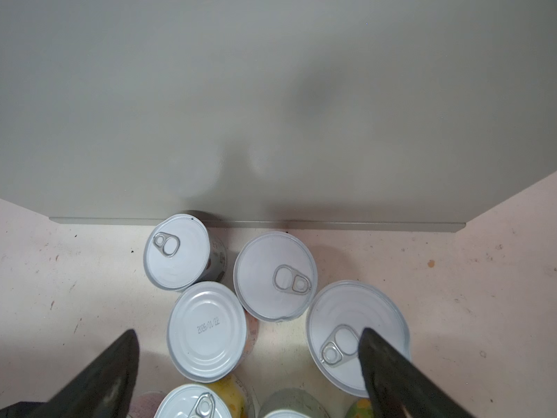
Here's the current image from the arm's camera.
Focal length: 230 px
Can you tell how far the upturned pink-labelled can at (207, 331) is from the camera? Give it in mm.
That's 201 mm.

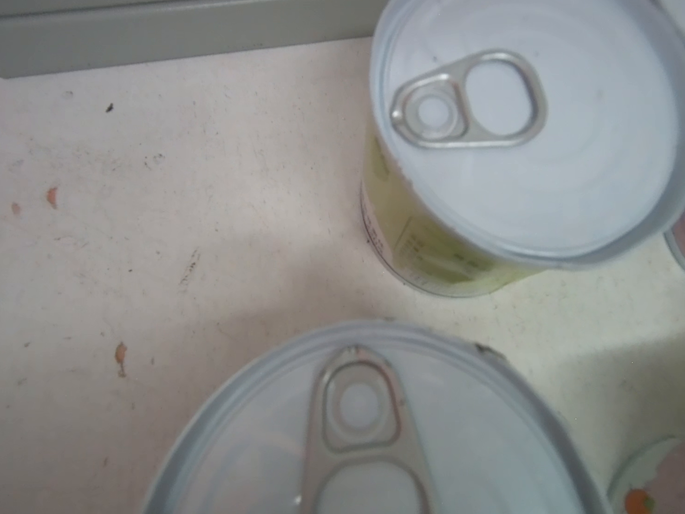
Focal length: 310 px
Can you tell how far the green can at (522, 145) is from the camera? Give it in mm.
That's 63 mm.

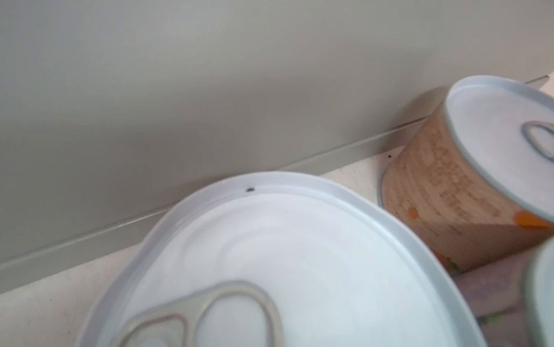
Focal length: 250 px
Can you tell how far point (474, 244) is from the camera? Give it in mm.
That's 111 mm.

